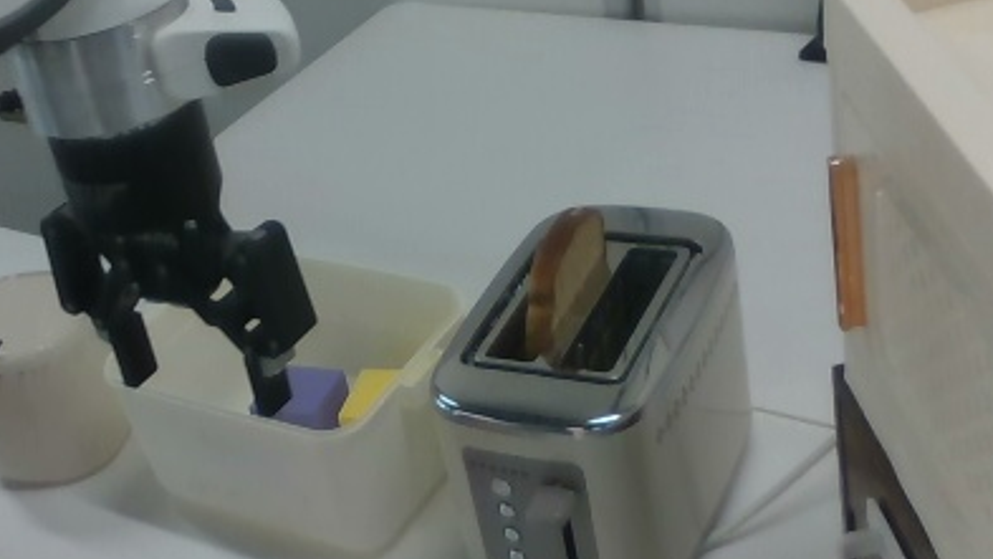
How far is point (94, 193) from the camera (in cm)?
70.8
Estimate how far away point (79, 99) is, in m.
0.674
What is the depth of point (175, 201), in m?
0.712
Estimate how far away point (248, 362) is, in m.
0.754
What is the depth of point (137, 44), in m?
0.668
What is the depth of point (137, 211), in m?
0.708
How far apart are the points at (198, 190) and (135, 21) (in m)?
0.092
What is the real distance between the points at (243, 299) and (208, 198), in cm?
5.6
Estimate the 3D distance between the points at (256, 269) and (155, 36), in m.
0.117
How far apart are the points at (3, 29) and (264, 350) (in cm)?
21.4
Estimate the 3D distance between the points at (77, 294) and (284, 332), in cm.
13.4
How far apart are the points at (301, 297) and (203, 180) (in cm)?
7.4
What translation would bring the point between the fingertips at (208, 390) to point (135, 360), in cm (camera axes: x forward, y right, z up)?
1.5, -4.0, 1.5
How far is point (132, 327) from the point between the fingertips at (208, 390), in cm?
5.4
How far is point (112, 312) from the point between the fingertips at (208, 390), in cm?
6.5
